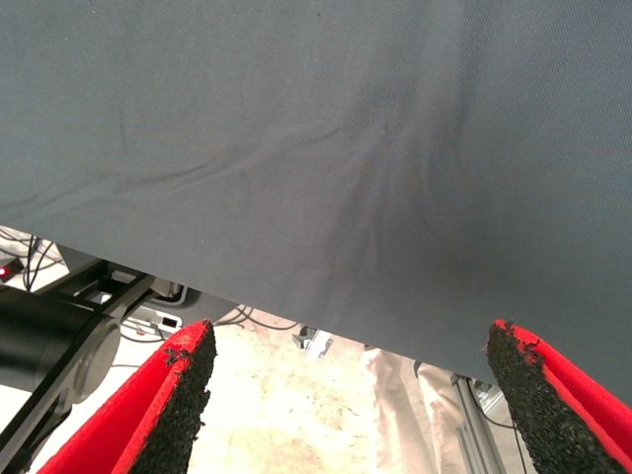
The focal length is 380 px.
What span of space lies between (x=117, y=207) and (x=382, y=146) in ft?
0.559

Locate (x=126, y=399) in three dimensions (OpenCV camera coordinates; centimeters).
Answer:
(-3.5, 2.8, 6.9)

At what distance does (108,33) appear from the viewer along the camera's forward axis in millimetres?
196

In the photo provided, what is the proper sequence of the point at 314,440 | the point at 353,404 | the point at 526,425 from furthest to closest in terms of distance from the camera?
the point at 314,440, the point at 353,404, the point at 526,425

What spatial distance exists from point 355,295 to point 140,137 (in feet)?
0.550

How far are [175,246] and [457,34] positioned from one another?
0.207 m

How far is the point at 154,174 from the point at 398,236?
155mm

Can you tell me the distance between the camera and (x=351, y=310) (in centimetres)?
27.0

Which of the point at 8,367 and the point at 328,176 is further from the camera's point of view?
the point at 8,367

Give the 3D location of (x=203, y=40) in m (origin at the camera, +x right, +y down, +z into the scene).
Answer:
(-0.060, -0.105, 0.196)

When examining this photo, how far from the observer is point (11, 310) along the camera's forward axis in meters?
0.498

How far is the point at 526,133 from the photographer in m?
0.208

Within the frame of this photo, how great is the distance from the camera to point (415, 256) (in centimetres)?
24.7

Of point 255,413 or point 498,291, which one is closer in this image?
point 498,291

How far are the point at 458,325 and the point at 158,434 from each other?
0.243 meters

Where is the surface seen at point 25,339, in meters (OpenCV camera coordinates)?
(-0.377, 0.123, 0.483)

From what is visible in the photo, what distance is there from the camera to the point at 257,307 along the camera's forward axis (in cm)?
27.3

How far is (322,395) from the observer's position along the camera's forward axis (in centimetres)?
164.1

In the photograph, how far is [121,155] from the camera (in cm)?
22.6

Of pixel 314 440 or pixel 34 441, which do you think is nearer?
pixel 34 441

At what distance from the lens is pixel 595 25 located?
18.3 centimetres

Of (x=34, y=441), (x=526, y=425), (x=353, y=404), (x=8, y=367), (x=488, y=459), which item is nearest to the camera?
(x=526, y=425)

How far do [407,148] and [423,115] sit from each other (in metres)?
0.020
